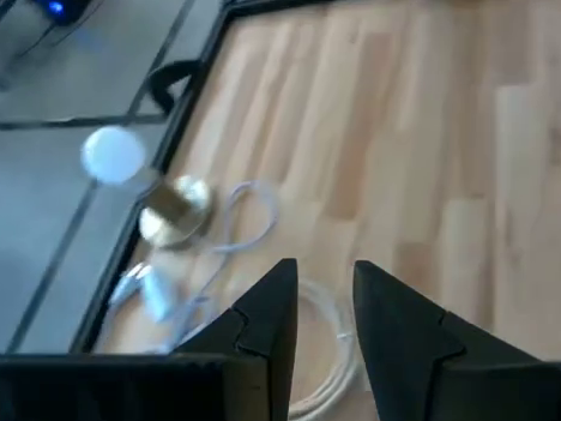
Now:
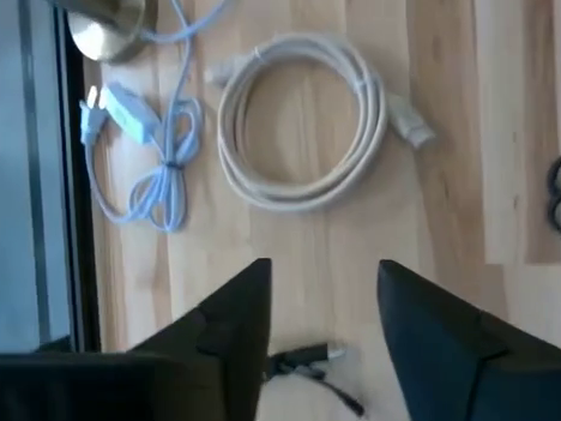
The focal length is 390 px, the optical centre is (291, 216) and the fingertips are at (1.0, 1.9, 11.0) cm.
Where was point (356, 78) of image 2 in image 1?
[340, 330]
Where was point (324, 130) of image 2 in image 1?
[307, 360]
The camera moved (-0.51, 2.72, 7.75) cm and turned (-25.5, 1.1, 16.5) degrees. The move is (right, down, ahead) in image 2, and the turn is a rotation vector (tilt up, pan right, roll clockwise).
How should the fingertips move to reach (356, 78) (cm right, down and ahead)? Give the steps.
Same point in image 1: (340, 330)
Lens distortion: small
Corrected for the turn = (340, 330) rotated by (25.5, -1.1, -16.5) degrees = (336, 138)
Disparity in y = 138 - 78 = 60 px
Pixels from centre = 138 - 216 = -78 px
Depth = (focal length · move down - pixels from centre · move ahead) / disparity = (390 · 2.72 - (-78) · 7.75) / 60 = (1060.8 - (-604.5)) / 60 = 1665.3 / 60 = 27.8 cm
Right of the camera = (x - centre x) · depth / focal length = (356 - 291) · 27.8 / 390 = 4.6 cm
Down from the camera = (y - centre y) · depth / focal length = (78 - 216) · 27.8 / 390 = -9.8 cm
From the fingertips = (right, down, depth) - fingertips = (4.6, -9.8, 27.8) - (1.0, 1.9, 11.0) = (3.6, -11.7, 16.8) cm
Is that point where the fingertips would close? no
